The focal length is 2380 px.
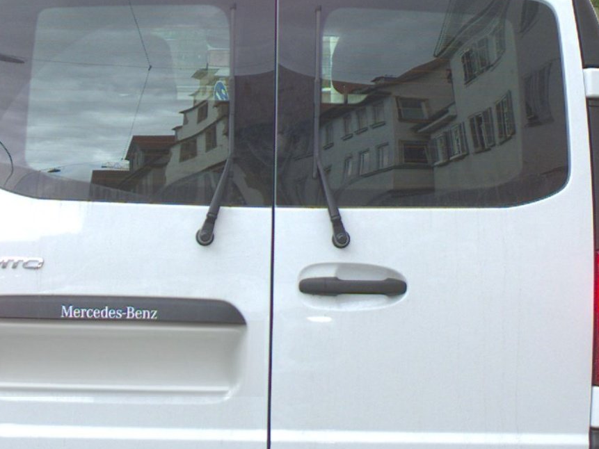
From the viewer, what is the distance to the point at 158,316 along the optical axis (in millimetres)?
5438

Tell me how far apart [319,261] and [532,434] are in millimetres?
629

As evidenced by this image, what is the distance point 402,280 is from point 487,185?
0.30 m

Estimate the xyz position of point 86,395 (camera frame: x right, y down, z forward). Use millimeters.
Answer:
(-484, 386, 5425)

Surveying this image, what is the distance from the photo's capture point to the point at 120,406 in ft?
17.8

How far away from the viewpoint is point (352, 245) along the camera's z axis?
5.40 metres

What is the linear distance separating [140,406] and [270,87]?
790 mm

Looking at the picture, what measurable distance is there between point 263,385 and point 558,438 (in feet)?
2.28

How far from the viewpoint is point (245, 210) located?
5.45 m

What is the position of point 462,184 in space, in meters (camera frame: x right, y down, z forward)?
(0.37, -0.09, 5.48)

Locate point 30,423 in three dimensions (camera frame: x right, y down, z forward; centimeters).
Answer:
(-60, 44, 531)

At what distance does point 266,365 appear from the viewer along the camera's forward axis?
544 centimetres

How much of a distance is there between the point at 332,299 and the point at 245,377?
27 centimetres

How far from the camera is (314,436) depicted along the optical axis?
550 centimetres

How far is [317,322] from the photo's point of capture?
5.43 meters

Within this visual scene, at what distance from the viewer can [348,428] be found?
550 centimetres

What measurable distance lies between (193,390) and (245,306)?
224mm

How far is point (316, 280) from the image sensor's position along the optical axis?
544 cm
